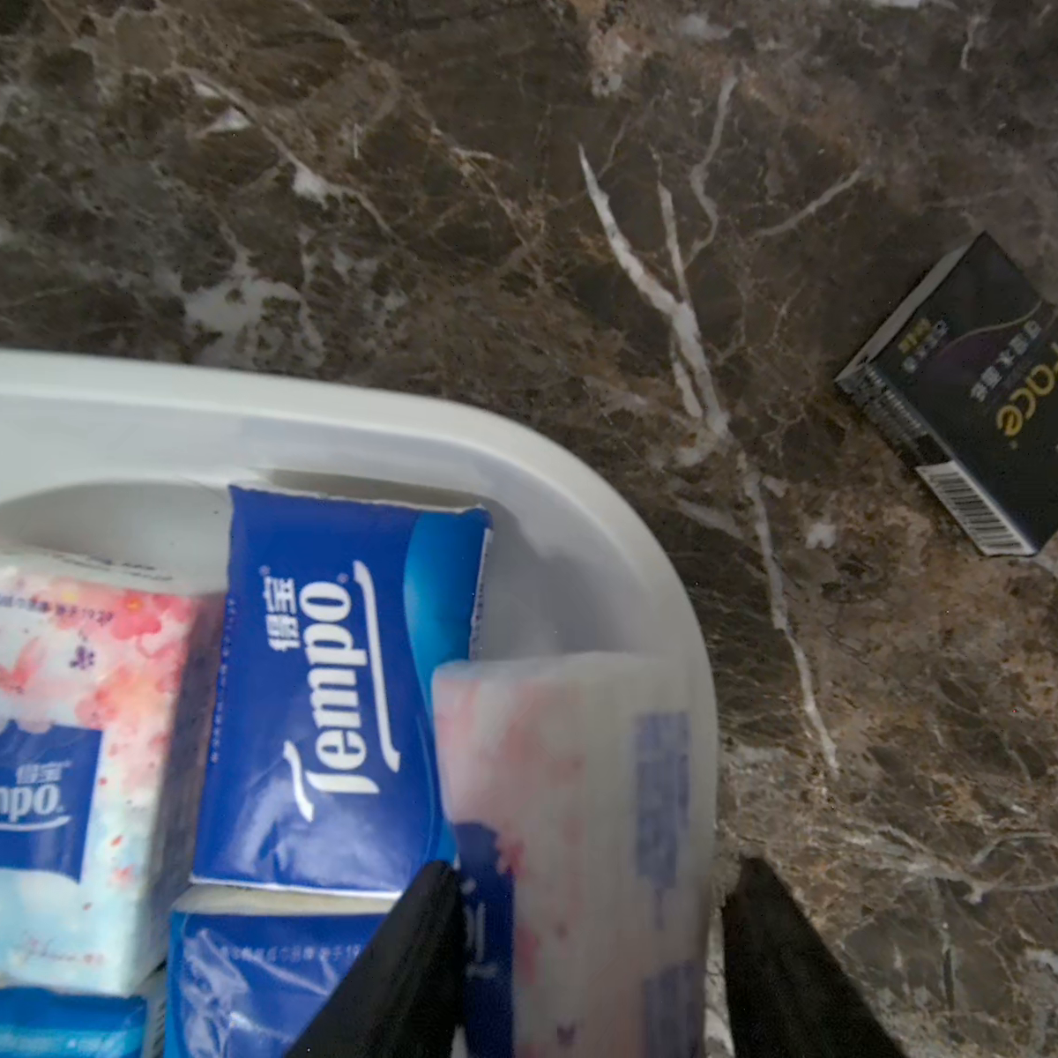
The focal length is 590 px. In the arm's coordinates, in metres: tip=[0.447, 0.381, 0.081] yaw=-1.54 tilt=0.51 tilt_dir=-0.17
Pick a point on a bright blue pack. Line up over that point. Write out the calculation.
Bright blue pack: at (257, 972)
Where the gripper would land: (590, 883)
Offset right in the image ≈ -0.062 m
Offset up in the image ≈ -0.026 m
Image right, in the arm's axes = (cos(yaw), sin(yaw)) = (cos(-1.54), sin(-1.54)) = (0.031, -1.000)
Image up, in the arm's axes = (-sin(yaw), cos(yaw)) = (1.000, 0.031)
Move = offset right × image right + offset up × image up = -0.062 × (0.031, -1.000) + (-0.026) × (1.000, 0.031) = (-0.028, 0.061) m
Goal = tip + move = (0.447, 0.381) + (-0.028, 0.061) = (0.419, 0.442) m
Length of the move = √((-0.028)² + 0.061²) = 0.067 m
Already lined up (within 0.02 m)? 0.067 ≥ 0.02, so no
